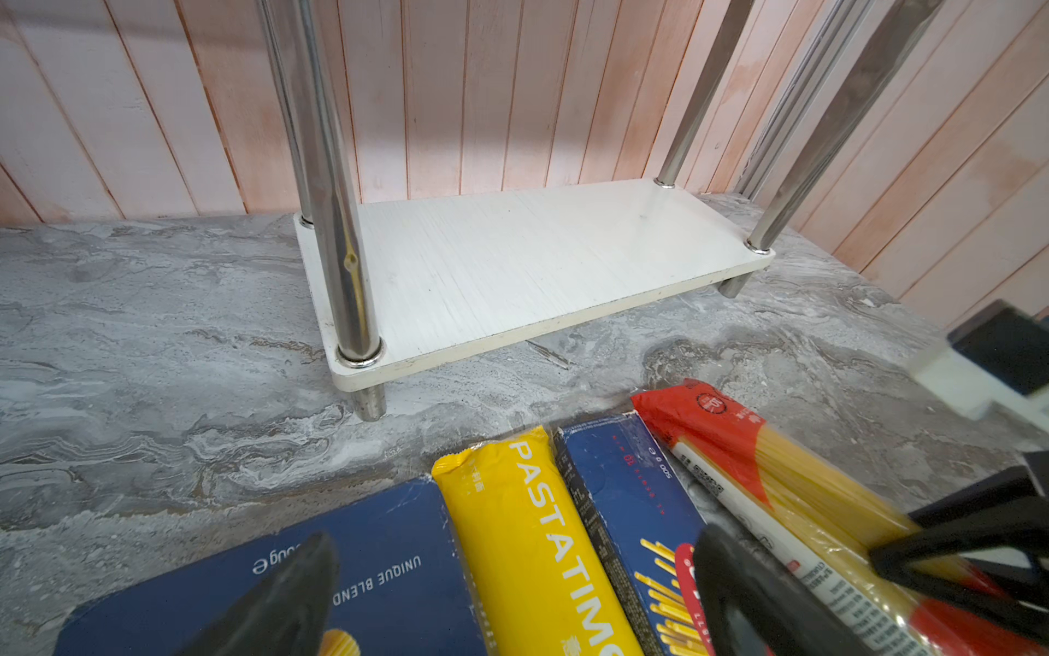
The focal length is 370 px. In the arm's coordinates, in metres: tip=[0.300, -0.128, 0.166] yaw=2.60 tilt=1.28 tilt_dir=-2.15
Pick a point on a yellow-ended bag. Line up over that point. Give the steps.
Yellow-ended bag: at (544, 589)
Going straight down, the gripper lands at: (483, 627)
Error right in the image ≈ 0.036 m
Error up in the image ≈ 0.025 m
Image right, in the arm's axes = (cos(yaw), sin(yaw)) = (cos(2.60), sin(2.60)) = (-0.857, 0.516)
Image up, in the arm's axes = (-sin(yaw), cos(yaw)) = (-0.516, -0.857)
Move = error right · image right + error up · image up = 0.036 · (-0.857, 0.516) + 0.025 · (-0.516, -0.857) = (-0.044, -0.003) m
Target = tip + move = (0.300, -0.128) + (-0.044, -0.003) = (0.256, -0.131) m
Distance to move = √((-0.044)² + (-0.003)²) = 0.044 m
Lined up to begin with (within 0.02 m)? 0.044 ≥ 0.02, so no
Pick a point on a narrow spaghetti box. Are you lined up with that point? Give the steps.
Narrow spaghetti box: at (642, 522)
Going straight down, the gripper lands at: (483, 627)
Error right in the image ≈ 0.098 m
Error up in the image ≈ 0.057 m
Image right, in the arm's axes = (cos(yaw), sin(yaw)) = (cos(2.60), sin(2.60)) = (-0.857, 0.516)
Image up, in the arm's axes = (-sin(yaw), cos(yaw)) = (-0.516, -0.857)
Move = error right · image right + error up · image up = 0.098 · (-0.857, 0.516) + 0.057 · (-0.516, -0.857) = (-0.113, 0.002) m
Target = tip + move = (0.300, -0.128) + (-0.113, 0.002) = (0.187, -0.126) m
Distance to move = √((-0.113)² + 0.002²) = 0.113 m
Lined up (within 0.02 m)? 0.113 ≥ 0.02, so no
